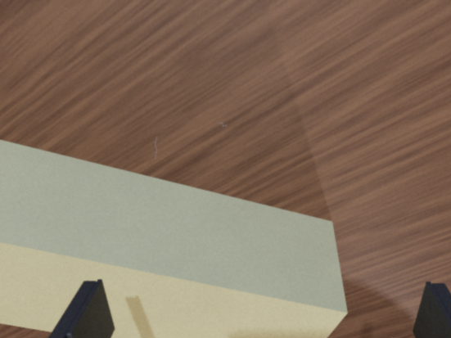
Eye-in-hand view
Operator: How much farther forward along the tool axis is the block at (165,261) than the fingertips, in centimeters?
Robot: Looks like 2.1 cm.
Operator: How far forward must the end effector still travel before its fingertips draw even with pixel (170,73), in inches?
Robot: About 2.0 in.
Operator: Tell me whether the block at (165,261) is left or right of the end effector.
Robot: I'm going with left.
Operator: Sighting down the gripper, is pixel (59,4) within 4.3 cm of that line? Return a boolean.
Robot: False
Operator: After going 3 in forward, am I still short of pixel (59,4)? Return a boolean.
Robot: False
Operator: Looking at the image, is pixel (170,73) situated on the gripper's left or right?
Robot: Looks like left.
